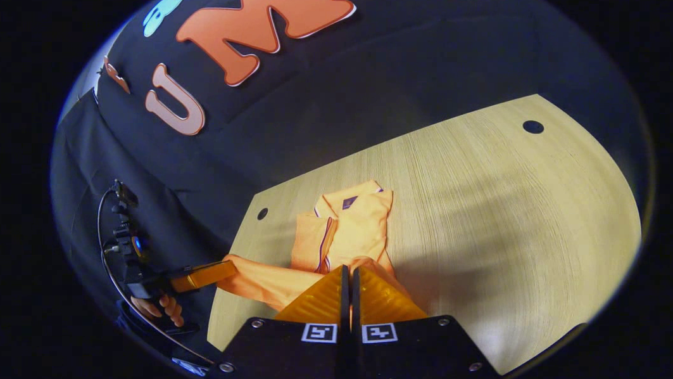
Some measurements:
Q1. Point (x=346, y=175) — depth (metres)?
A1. approx. 0.526 metres

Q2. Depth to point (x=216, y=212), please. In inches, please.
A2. approx. 30.0 inches

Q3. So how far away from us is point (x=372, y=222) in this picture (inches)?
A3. approx. 13.6 inches

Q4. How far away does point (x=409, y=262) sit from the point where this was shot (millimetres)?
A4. approx. 270 millimetres

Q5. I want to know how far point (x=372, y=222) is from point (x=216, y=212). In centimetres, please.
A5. approx. 71.4 centimetres

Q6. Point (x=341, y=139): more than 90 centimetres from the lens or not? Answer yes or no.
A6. no

